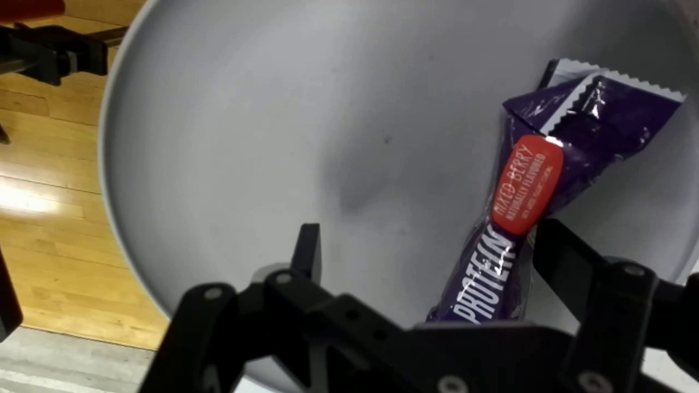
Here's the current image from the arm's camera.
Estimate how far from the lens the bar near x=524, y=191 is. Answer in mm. 144 millimeters
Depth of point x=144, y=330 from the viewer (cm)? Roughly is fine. 154 centimeters
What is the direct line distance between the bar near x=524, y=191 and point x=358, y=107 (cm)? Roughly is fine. 7 centimeters
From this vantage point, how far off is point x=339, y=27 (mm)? 154 millimeters
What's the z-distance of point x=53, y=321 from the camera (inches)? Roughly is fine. 61 inches
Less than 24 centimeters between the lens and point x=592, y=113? yes
